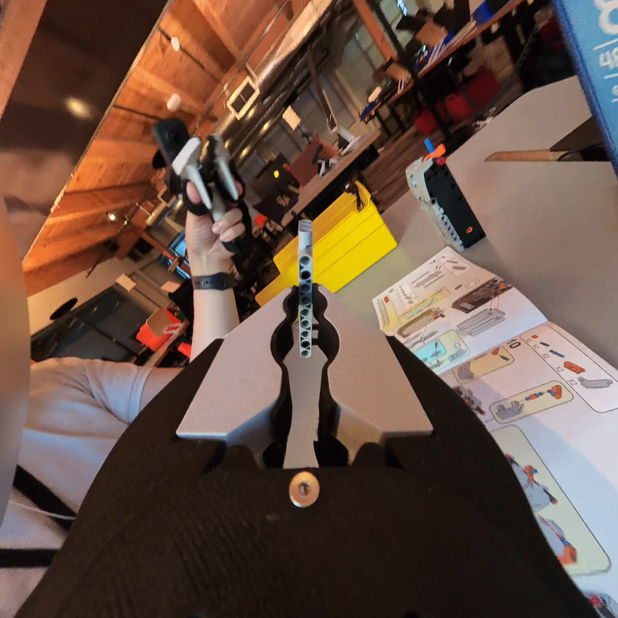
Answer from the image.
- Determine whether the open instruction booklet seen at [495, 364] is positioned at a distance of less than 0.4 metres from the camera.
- yes
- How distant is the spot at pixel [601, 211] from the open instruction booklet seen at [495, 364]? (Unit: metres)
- ~0.172 metres
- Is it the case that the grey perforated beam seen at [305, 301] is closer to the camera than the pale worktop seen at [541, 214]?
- yes
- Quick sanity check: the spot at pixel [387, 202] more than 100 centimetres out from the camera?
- yes
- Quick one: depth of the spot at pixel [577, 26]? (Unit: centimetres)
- ~12.3 centimetres
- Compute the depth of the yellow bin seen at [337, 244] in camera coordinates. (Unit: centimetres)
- ~45.6 centimetres
